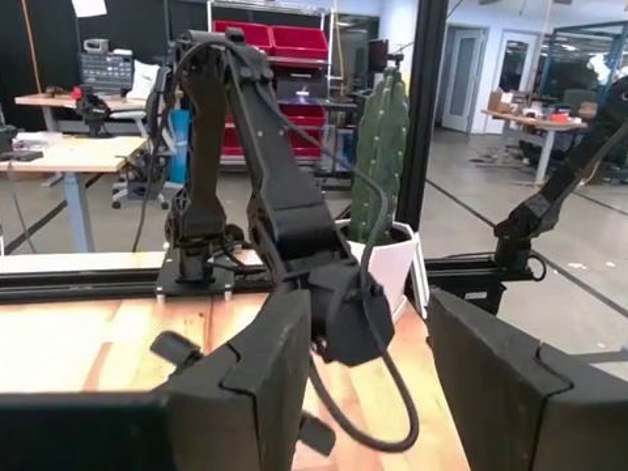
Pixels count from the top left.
Query: depth of the point at x=487, y=196
Reply in plain English.
Result: I'd estimate 170.8 in.
Query: Give me the depth of the point at x=463, y=397. Reply in plain English.
Result: Approximately 3.2 in.
Query: Is the point at x=355, y=446 out past 10 in from the camera? Return a boolean.
Result: True
Query: distance from camera to the point at x=521, y=412? Reply in plain English.
Result: Looks like 2.4 in.
Query: How much distance separates the camera from the point at x=45, y=415? Reply in plain English.
Result: Approximately 1.4 in.
